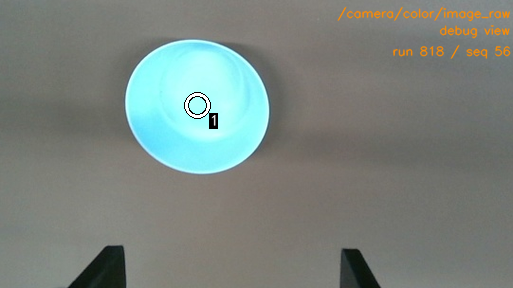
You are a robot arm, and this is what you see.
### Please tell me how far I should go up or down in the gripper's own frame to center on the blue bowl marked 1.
5.4 cm up relative to the gripper axis.

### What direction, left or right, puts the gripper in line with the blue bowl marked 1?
Left, judging by the image.

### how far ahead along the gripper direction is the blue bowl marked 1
Estimated 18.9 cm.

